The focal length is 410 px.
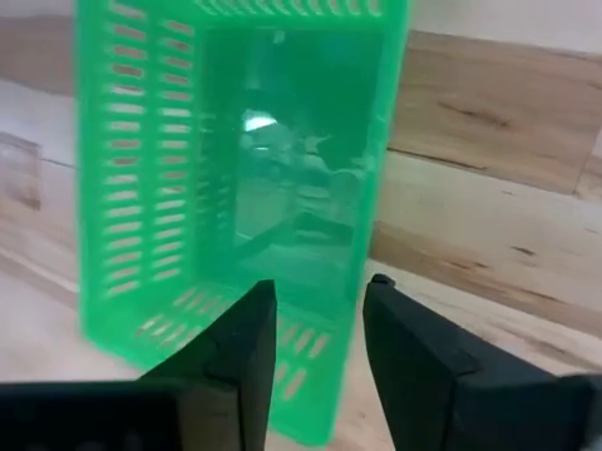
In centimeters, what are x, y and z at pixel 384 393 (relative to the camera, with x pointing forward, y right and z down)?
(9.0, 1.8, 3.7)

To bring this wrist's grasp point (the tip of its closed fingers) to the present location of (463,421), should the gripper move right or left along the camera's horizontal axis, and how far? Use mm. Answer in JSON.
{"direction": "right", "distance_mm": 17}

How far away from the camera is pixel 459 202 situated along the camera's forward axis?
153 millimetres

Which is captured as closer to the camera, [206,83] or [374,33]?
[374,33]

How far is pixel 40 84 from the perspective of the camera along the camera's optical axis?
236 millimetres

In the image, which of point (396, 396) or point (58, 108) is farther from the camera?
point (58, 108)

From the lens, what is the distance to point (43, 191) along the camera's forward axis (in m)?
0.253

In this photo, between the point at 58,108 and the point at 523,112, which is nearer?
the point at 523,112

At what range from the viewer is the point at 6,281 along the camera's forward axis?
28.9cm

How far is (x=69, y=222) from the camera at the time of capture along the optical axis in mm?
247

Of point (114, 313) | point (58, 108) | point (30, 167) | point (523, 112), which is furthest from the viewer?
point (30, 167)

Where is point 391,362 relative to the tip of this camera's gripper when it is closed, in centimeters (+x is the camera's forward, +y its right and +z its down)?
(-2.5, 1.2, 1.0)

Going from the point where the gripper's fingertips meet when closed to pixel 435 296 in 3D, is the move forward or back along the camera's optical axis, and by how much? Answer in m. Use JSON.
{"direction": "forward", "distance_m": 0.054}

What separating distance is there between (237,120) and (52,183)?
0.472 ft

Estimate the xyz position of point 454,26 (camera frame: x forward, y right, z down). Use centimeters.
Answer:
(14.3, 5.4, -7.0)

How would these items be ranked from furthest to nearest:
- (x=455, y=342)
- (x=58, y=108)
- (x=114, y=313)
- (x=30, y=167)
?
(x=30, y=167)
(x=58, y=108)
(x=114, y=313)
(x=455, y=342)

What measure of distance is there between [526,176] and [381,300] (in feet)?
0.279

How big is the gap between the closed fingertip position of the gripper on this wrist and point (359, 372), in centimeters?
9.0

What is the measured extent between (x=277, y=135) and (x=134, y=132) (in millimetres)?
60

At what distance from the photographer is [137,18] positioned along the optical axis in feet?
0.513

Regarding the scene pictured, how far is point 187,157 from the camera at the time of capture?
18.8 centimetres

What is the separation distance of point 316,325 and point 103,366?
16.4 cm

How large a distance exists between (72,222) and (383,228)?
0.631 ft

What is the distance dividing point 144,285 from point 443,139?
14.1 centimetres

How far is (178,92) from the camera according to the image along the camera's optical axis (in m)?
0.178

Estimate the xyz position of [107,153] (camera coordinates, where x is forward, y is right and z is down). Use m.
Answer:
(0.157, -0.076, -0.028)

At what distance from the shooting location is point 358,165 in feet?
0.539
